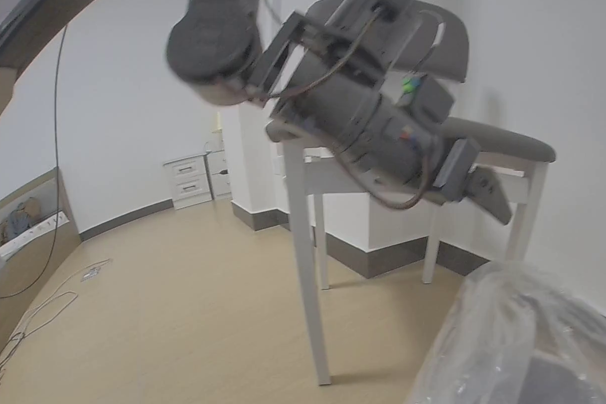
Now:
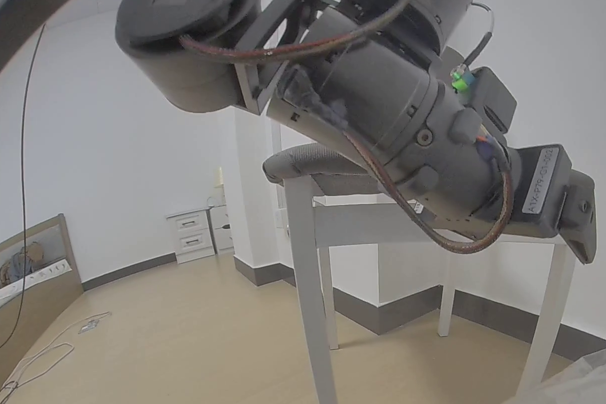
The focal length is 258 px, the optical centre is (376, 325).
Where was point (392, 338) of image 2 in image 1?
[379, 282]
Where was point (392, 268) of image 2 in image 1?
[382, 217]
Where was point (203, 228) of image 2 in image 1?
[200, 174]
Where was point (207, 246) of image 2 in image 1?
[204, 192]
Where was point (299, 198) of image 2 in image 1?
[294, 156]
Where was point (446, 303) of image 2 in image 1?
[430, 253]
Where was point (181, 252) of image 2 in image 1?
[178, 198]
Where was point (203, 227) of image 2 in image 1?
[200, 173]
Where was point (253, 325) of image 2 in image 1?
[251, 267]
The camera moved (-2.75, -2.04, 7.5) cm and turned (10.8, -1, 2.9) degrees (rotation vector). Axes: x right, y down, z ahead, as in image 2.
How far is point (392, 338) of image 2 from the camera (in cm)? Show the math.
In image 1: (379, 282)
Lens distortion: small
Corrected for the turn = (379, 282) rotated by (-10.8, 1, -2.9) degrees = (383, 331)
Parallax in x = 383 - 392 = -9 px, too small to triangulate
Estimated depth ~ 77.0 cm
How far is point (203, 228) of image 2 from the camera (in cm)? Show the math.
In image 1: (200, 174)
Lens distortion: too large to triangulate
Estimated depth ~ 219.3 cm
